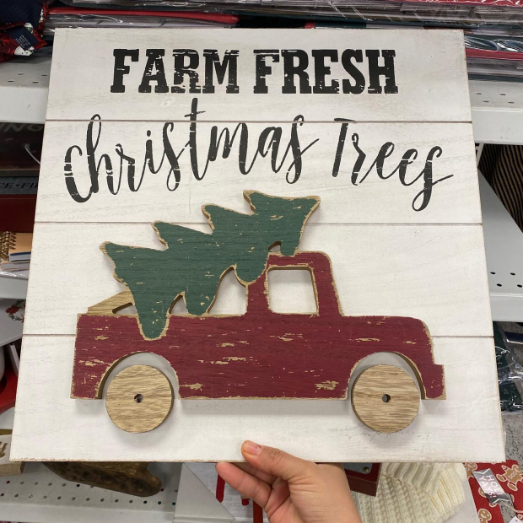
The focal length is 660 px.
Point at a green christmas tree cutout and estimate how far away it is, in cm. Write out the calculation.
Location: (207, 256)
Edge pixels: (131, 292), (318, 202)
Size in pixels = √((318 - 131)² + (292 - 202)²) = 208 px
True size ≈ 17.9 cm
Distance = focal length × true size / size in pixels = 660 × 17.9 / 208 = 56.8 cm
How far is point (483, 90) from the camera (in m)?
0.64
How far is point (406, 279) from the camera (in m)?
0.58
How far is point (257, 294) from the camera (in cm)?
55.9
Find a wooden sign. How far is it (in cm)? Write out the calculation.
Location: (259, 252)
Edge pixels: (33, 249), (482, 252)
Size in pixels = √((482 - 33)² + (252 - 249)²) = 449 px
True size ≈ 39.4 cm
Distance = focal length × true size / size in pixels = 660 × 39.4 / 449 = 57.9 cm
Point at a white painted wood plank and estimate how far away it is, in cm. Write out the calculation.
Location: (258, 417)
Edge pixels: (15, 417), (498, 417)
Size in pixels = 498 - 15 = 483 px
True size ≈ 41.1 cm
Distance = focal length × true size / size in pixels = 660 × 41.1 / 483 = 56.2 cm
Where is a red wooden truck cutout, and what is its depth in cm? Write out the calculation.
Location: (264, 353)
Edge pixels: (77, 347), (441, 365)
Size in pixels = √((441 - 77)² + (365 - 347)²) = 364 px
True size ≈ 30.8 cm
Distance = focal length × true size / size in pixels = 660 × 30.8 / 364 = 55.8 cm
